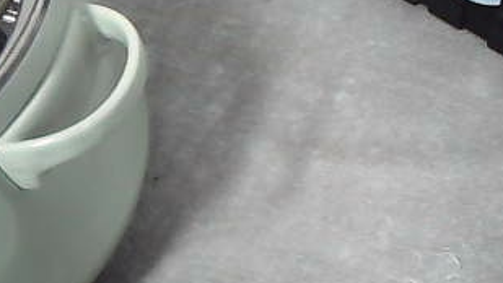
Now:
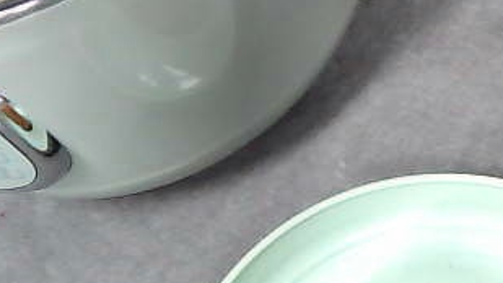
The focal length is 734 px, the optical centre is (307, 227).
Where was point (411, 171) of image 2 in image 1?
out of view
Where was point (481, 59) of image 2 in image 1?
[261, 226]
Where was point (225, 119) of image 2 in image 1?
out of view
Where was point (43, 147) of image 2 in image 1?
out of view
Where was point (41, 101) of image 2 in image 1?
out of view
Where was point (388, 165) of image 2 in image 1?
out of view
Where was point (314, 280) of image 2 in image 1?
out of view
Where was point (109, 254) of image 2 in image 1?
out of view
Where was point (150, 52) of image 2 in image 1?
out of view
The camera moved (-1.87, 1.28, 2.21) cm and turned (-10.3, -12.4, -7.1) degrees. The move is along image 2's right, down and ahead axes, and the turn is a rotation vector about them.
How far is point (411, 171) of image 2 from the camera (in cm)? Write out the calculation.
Same point in image 1: out of view, so can't triangulate
Depth ≈ 32.0 cm
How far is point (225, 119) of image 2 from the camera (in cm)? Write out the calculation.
Same point in image 1: out of view, so can't triangulate
Depth ≈ 29.4 cm
